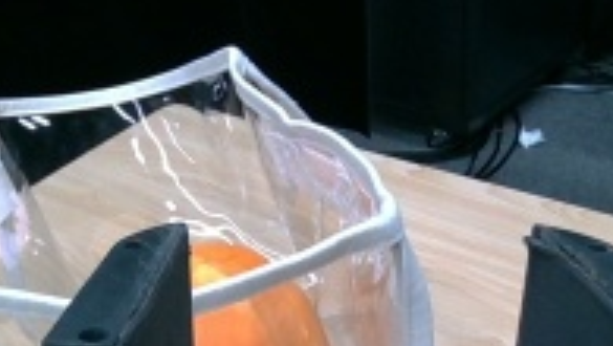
The depth at the point at (435,309) is 18.0 inches.
Measured point to point, the point at (108,319) and the point at (601,319) are 2.3 inches apart.
The estimated depth of the point at (460,7) from the camera is 61.3 inches.
